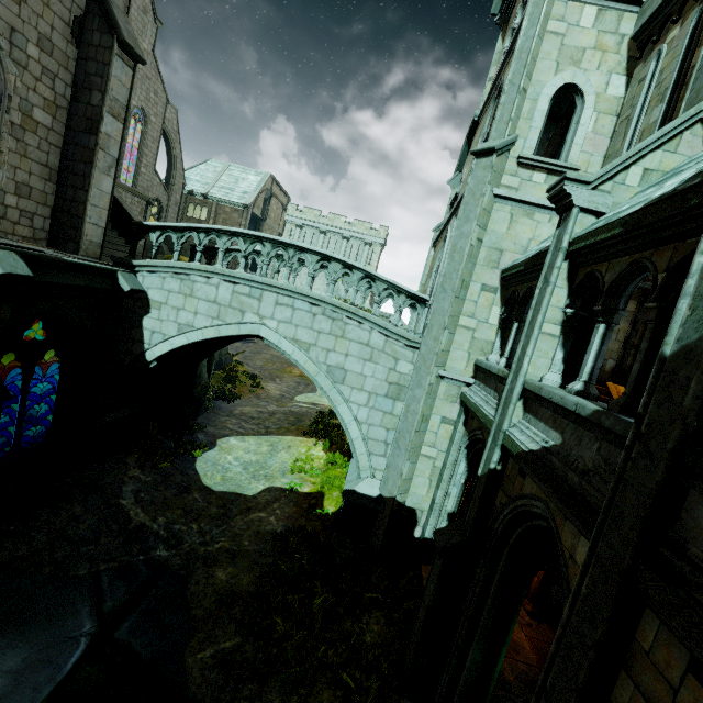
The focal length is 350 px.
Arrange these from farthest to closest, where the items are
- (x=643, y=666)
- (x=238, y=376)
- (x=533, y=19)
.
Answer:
1. (x=238, y=376)
2. (x=533, y=19)
3. (x=643, y=666)

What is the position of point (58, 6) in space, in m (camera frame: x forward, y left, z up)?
(9.04, 7.53, 8.88)

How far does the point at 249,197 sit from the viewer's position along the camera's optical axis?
4584cm

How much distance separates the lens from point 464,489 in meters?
8.92

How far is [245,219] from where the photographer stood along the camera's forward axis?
149 feet

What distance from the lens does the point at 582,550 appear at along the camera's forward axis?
376 centimetres

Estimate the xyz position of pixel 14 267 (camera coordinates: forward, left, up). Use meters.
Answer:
(6.66, 6.38, 1.59)

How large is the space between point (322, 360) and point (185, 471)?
6339 mm

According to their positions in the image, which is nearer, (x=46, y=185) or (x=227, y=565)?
(x=227, y=565)

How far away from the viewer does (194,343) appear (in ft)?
34.0

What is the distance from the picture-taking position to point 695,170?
3973 millimetres

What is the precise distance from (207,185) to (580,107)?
159 ft

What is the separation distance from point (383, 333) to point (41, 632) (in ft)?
30.3

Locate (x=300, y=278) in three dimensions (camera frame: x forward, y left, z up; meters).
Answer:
(48.00, 6.97, 9.98)

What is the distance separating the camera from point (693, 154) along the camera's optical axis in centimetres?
538

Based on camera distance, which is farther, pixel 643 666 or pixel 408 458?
pixel 408 458

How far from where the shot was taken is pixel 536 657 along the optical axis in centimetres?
803

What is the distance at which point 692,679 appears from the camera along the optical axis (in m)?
2.41

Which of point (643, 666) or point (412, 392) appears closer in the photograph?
point (643, 666)

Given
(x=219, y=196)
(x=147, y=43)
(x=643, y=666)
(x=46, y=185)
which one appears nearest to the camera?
(x=643, y=666)

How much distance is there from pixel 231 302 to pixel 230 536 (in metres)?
6.54

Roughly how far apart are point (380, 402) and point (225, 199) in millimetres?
45173

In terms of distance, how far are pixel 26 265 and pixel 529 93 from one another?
11852 millimetres
